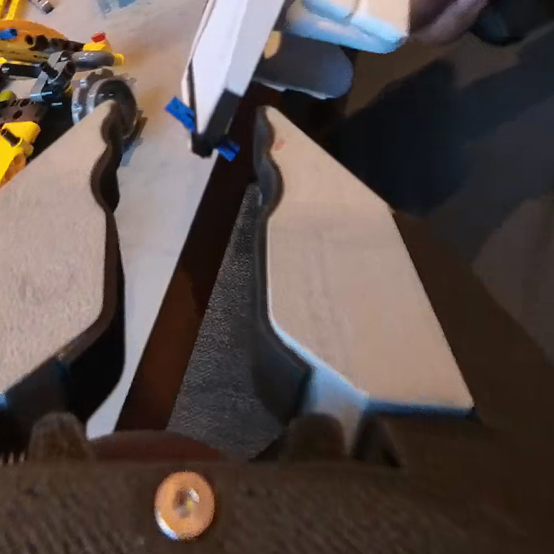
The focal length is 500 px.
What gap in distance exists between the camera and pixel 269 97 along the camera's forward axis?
0.810 feet

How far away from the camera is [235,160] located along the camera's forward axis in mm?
221

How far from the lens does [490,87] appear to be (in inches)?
11.14

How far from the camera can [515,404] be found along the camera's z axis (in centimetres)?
7.5

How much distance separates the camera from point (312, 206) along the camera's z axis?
9.6cm

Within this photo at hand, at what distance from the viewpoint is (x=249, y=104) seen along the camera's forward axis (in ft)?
0.747

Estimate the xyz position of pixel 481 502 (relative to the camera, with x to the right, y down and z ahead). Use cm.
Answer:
(2.0, 2.2, 6.6)

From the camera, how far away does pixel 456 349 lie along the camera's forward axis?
3.11 inches

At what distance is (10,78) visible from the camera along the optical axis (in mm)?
253

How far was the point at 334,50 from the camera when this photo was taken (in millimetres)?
175
